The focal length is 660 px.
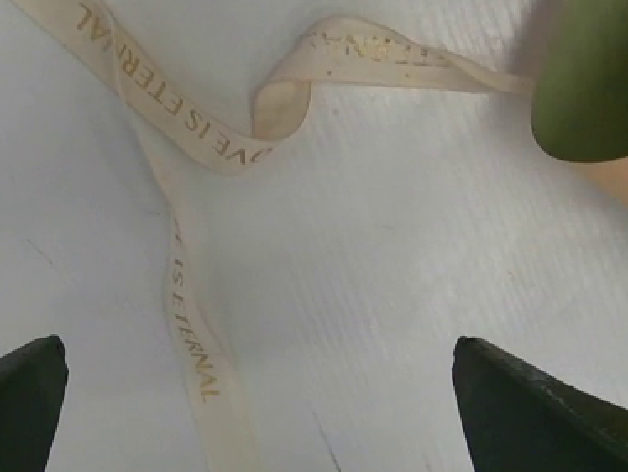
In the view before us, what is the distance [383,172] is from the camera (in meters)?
0.280

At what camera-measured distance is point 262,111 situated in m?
0.272

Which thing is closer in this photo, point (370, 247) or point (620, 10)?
point (620, 10)

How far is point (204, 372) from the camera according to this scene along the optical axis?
305 mm

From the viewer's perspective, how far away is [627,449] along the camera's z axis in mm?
83

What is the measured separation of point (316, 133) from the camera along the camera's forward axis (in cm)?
27.6

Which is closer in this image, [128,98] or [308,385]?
[128,98]

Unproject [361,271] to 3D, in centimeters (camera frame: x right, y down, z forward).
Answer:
(2.0, 1.6, 29.1)

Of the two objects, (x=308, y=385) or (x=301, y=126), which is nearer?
(x=301, y=126)

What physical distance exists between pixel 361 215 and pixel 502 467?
0.175 meters

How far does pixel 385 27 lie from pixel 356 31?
12 mm

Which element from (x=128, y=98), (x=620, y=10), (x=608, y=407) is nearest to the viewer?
(x=608, y=407)

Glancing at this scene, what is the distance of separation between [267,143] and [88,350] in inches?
5.23

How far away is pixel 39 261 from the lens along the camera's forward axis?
0.294 m

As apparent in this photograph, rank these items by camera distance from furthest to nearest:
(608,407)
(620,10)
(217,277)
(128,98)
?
(217,277) > (128,98) > (620,10) > (608,407)

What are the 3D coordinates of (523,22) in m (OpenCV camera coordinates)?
(0.080, -0.082, 0.263)

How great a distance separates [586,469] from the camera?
0.289 feet

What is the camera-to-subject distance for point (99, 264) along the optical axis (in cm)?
29.3

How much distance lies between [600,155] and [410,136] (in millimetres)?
71

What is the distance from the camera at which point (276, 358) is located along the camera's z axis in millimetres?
303

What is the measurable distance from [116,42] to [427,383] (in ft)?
0.657

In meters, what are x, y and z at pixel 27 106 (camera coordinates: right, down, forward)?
(-0.123, -0.055, 0.275)

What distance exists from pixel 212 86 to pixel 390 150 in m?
0.078
